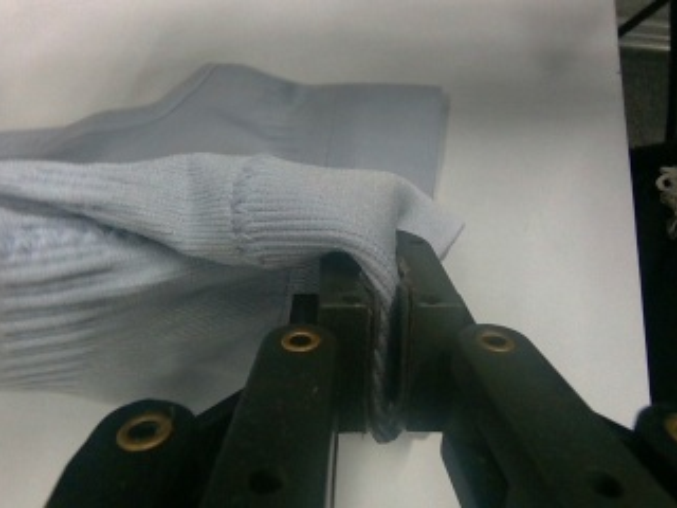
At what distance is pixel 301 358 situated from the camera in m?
0.070

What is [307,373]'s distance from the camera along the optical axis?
6.7 cm

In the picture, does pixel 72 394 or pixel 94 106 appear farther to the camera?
pixel 94 106

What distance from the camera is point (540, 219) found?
223 mm

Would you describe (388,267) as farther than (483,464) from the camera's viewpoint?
Yes

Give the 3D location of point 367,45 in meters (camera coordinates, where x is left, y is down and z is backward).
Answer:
(-0.018, -0.129, -0.285)

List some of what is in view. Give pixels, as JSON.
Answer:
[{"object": "garment", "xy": [197, 212]}]

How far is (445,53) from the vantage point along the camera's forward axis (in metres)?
0.276

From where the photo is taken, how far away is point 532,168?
9.27 inches

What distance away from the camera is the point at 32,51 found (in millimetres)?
314

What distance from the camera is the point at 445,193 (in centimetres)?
23.4

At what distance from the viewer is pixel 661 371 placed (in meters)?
0.216

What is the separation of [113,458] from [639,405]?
0.655ft

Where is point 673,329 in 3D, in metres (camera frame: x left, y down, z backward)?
(-0.163, 0.037, -0.225)

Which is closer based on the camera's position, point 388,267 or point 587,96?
point 388,267

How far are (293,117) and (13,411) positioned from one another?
197 millimetres

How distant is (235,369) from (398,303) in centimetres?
12.3
